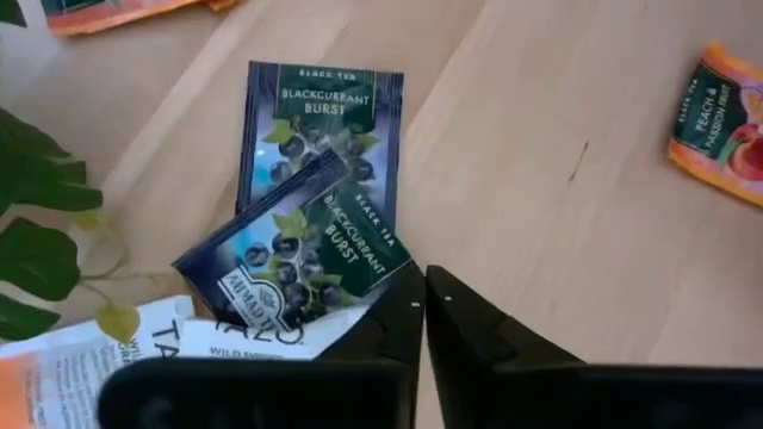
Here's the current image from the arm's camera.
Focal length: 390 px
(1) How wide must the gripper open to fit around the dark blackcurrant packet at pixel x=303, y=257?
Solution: About 51 mm across.
